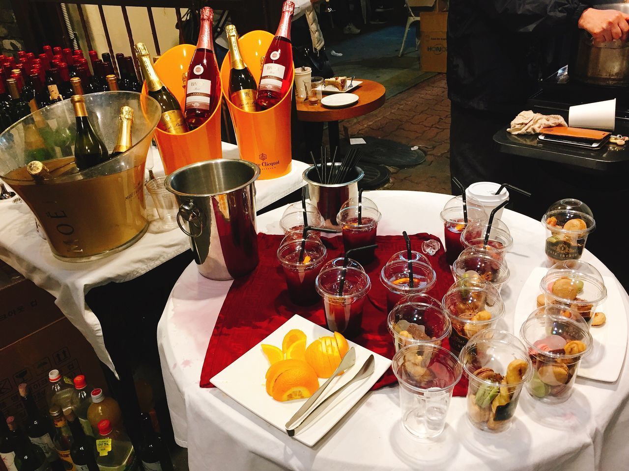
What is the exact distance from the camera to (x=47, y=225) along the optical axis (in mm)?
1411

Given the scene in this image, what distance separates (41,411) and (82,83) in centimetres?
149

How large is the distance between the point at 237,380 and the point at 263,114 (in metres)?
0.97

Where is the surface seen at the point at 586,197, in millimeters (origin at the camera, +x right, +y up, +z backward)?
(1215, 170, -2131)

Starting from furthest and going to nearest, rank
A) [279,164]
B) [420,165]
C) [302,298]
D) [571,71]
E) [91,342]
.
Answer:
[420,165] > [571,71] > [279,164] > [91,342] > [302,298]

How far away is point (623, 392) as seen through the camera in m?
0.93

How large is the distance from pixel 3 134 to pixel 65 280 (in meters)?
0.54

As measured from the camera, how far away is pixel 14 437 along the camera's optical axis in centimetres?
180

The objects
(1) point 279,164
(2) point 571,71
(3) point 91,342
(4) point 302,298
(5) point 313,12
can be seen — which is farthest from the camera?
(5) point 313,12

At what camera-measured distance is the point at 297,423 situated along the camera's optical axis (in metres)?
0.86

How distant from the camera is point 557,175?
2.20 metres

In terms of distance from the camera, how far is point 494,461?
2.68 feet

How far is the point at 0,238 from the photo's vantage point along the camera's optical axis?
5.36ft

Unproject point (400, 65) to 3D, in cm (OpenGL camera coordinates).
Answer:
(127, 252, -707)

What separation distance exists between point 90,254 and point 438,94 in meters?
5.32

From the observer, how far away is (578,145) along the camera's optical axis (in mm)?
1837

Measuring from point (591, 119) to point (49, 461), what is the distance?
2.55 m

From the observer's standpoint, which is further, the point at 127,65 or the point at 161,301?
the point at 127,65

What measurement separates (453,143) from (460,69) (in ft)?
1.42

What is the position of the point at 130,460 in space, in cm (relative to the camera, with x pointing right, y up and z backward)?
(-69, -85, -179)

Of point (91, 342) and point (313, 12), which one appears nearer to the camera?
point (91, 342)

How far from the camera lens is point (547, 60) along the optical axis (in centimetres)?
235

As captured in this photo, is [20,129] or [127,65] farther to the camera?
[127,65]
